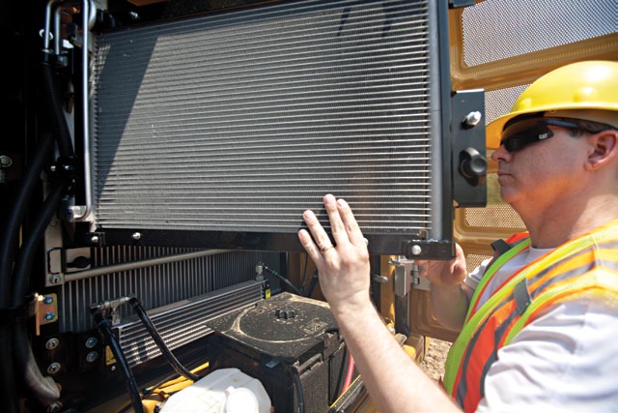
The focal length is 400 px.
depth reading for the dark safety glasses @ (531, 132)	21.9 in
